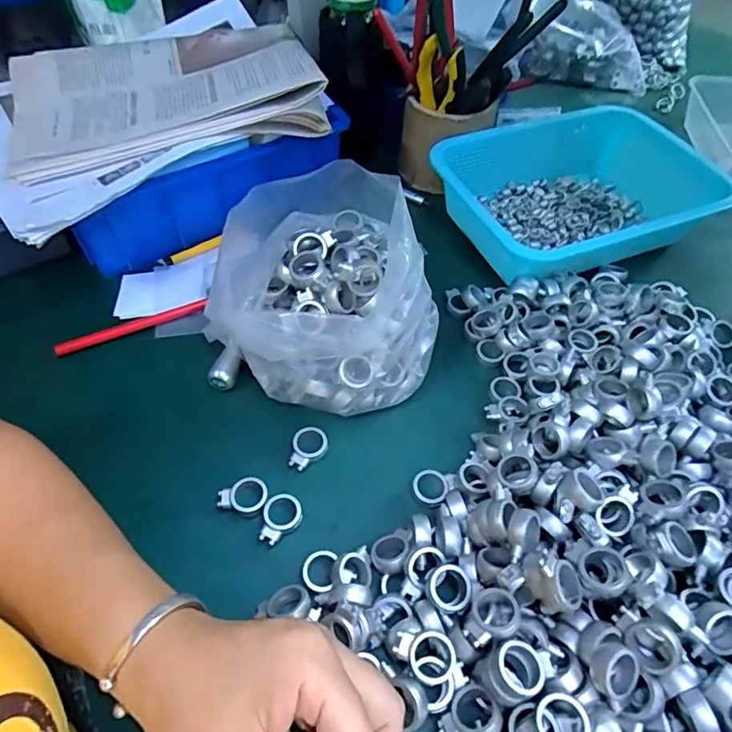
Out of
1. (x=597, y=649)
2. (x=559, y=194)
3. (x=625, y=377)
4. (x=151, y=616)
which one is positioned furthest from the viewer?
(x=559, y=194)

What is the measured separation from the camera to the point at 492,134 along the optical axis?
0.528m

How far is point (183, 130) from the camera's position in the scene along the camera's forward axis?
17.48 inches

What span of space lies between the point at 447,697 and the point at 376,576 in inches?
3.06

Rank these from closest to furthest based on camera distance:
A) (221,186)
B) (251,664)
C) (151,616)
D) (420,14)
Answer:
(251,664) → (151,616) → (420,14) → (221,186)

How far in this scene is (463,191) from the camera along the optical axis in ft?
1.642

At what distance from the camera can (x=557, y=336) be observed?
45.0 centimetres

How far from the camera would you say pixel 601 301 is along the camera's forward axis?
0.451 meters

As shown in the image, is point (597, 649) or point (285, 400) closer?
point (597, 649)

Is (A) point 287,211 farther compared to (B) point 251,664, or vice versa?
(A) point 287,211

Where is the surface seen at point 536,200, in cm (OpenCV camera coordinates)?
(18.7, -18.0, 55.0)

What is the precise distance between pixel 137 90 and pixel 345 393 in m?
0.396

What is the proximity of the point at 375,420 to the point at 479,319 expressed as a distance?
0.136m

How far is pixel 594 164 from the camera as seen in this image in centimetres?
58.2

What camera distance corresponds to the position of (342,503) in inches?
13.92

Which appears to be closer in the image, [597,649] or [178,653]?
[178,653]

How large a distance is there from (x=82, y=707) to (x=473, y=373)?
344mm

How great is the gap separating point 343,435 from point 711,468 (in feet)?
0.847

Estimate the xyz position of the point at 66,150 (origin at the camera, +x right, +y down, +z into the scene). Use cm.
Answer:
(-26.2, -18.8, 43.9)

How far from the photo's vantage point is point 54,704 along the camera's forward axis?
21.2 cm

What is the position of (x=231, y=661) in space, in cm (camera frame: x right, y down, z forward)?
(-5.3, 11.6, 19.8)

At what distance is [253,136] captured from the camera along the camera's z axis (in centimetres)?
46.1

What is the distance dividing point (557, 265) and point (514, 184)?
148 mm
